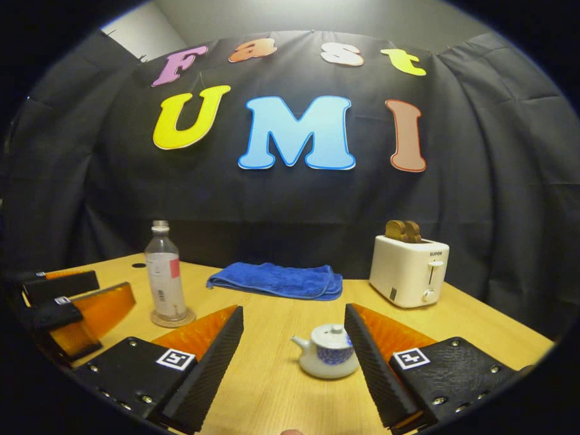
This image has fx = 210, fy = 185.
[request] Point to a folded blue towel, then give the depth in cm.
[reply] 277,279, 49.5 centimeters
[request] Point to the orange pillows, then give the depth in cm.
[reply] not in this picture
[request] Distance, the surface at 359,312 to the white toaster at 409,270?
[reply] about 31.1 centimeters
